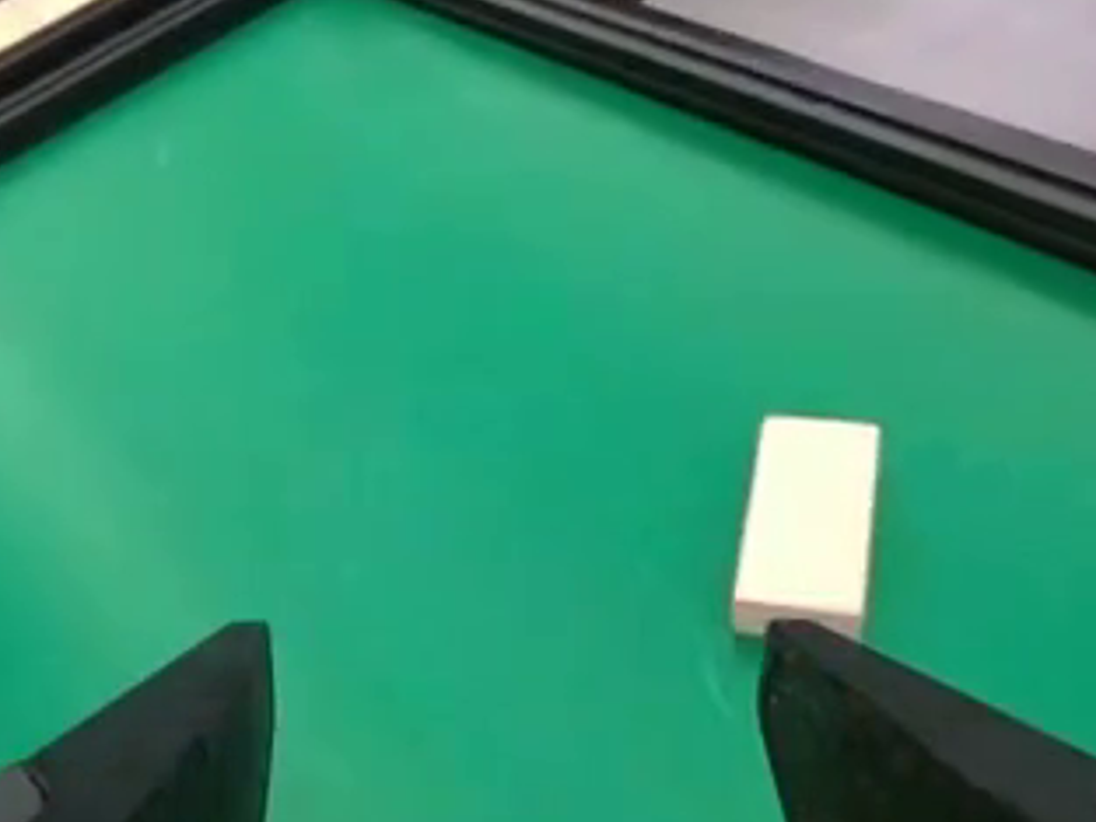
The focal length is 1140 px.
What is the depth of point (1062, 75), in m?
1.573
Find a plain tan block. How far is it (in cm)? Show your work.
Pixel: (814, 522)
Edge pixels: (745, 521), (874, 531)
Apparent span = √((874 - 745)² + (531 - 521)²) = 129 px
Actual span ≈ 3.0 cm
Distance from the camera = focal length · actual span / apparent span = 1140 · 3.0 / 129 = 26.5 cm
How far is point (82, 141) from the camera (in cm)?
51.1
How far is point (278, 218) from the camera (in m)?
0.438
